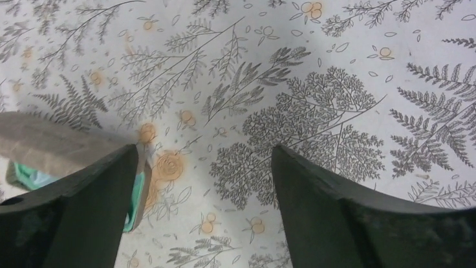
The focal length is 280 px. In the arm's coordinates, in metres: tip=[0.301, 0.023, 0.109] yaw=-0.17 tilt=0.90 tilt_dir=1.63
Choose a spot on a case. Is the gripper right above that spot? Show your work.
Case: pixel (37, 142)
Going straight down, the gripper lands at: (237, 135)
Error right in the picture ≈ -0.146 m
Error up in the picture ≈ -0.002 m
Picture right, in the arm's axes = (cos(yaw), sin(yaw)) = (cos(-0.17), sin(-0.17)) = (0.986, -0.169)
Picture up, in the arm's axes = (-sin(yaw), cos(yaw)) = (0.169, 0.986)
Move = error right * picture right + error up * picture up = -0.146 * (0.986, -0.169) + (-0.002) * (0.169, 0.986) = (-0.144, 0.023) m
Goal = tip + move = (0.301, 0.023) + (-0.144, 0.023) = (0.157, 0.046) m
Length of the move = sqrt((-0.144)^2 + 0.023^2) = 0.146 m
Lined up (within 0.02 m)? 0.146 >= 0.02, so no
